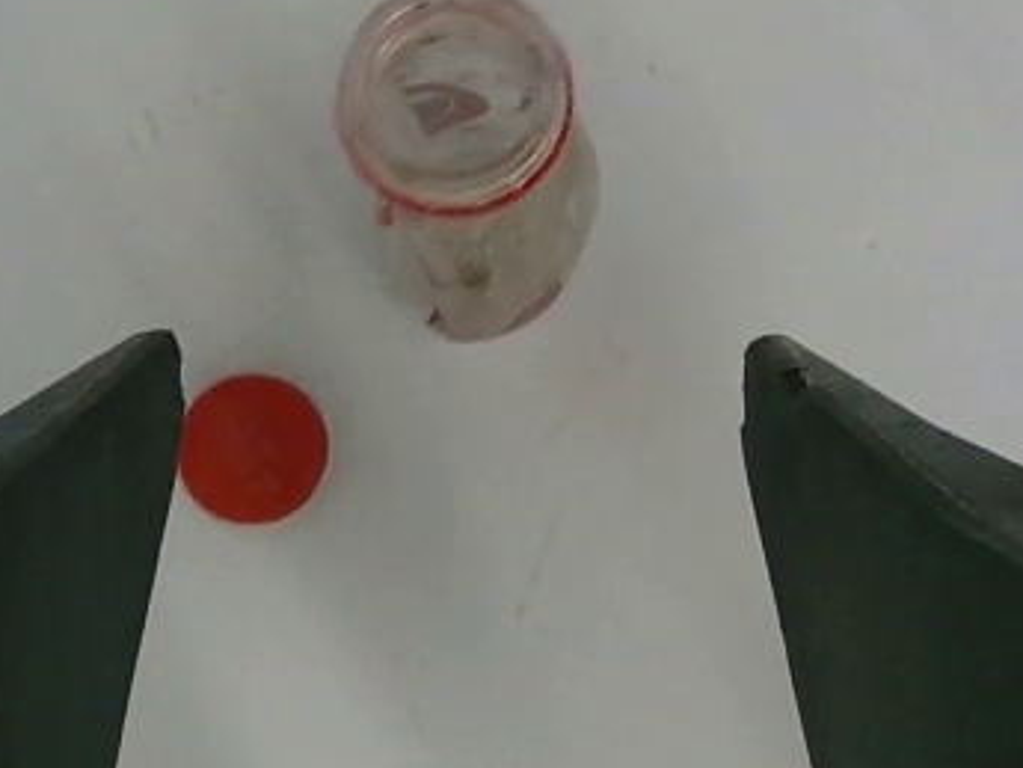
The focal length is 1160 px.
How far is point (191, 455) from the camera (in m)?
0.308
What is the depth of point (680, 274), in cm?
32.5
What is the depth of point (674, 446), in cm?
31.5
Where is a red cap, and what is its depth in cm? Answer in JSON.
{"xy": [253, 461], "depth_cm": 30.7}
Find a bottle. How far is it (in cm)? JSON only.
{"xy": [458, 114], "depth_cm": 19.3}
